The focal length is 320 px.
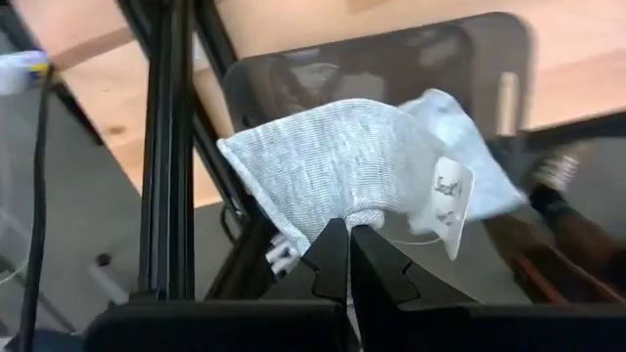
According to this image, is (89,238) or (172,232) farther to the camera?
(89,238)

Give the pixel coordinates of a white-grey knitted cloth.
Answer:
(337,166)

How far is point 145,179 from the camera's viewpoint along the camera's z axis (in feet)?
0.589

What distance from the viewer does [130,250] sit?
68.82 inches

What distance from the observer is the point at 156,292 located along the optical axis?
0.155 m

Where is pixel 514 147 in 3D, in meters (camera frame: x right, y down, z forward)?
(0.190, -0.030, 0.300)

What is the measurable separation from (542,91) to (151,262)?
1.067ft

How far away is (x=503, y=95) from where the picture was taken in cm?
27.7

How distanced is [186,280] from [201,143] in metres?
0.179

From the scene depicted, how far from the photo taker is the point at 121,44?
299mm

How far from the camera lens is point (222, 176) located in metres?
0.336

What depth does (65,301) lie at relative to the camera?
6.888ft

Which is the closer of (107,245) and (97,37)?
(97,37)

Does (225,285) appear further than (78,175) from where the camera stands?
No

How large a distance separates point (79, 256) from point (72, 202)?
0.413 m

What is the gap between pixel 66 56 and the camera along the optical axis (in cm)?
31.1

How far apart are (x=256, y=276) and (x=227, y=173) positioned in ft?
0.406

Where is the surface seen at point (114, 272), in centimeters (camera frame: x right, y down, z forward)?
(-119.0, 55.7, 186.6)
